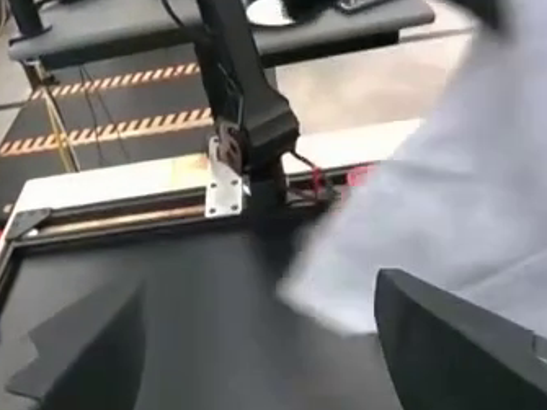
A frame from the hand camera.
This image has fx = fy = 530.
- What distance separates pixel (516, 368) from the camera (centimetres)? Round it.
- 7 centimetres from the camera.
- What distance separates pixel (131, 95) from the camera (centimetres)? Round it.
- 284 centimetres from the camera.
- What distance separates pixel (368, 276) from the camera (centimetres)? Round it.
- 26 centimetres from the camera.
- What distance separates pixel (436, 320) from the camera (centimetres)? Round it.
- 8 centimetres from the camera.
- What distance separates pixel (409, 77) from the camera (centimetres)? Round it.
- 257 centimetres from the camera.
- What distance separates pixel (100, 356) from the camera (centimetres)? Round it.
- 7 centimetres from the camera.
